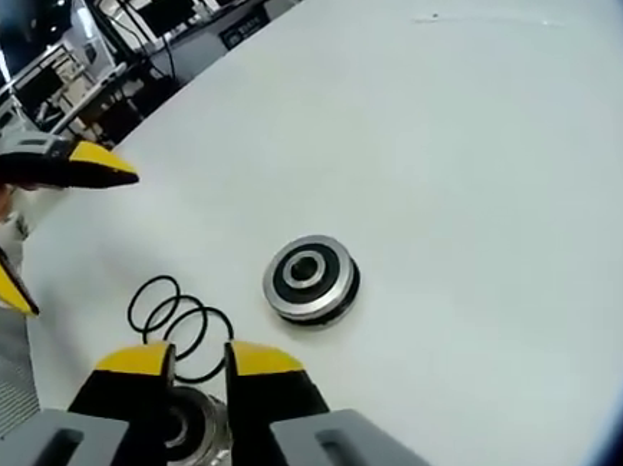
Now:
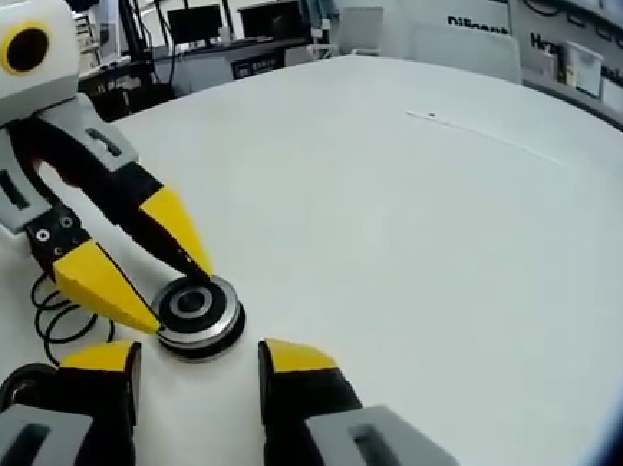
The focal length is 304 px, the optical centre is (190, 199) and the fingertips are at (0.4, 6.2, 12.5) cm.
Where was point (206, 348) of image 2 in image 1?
[328, 313]
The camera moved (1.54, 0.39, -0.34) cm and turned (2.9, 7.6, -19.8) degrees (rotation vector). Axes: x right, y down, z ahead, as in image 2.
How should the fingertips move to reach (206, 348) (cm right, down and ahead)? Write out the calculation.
Match in image 1: (328, 313)
Lens distortion: too large to triangulate
Depth ≈ 11.6 cm
Right of the camera ≈ 0.7 cm
Down from the camera ≈ 6.2 cm
From the fingertips = (right, down, depth) - fingertips = (0.7, 6.2, 11.6) - (0.4, 6.2, 12.5) = (0.3, 0.0, -0.9) cm
Between the fingers? yes
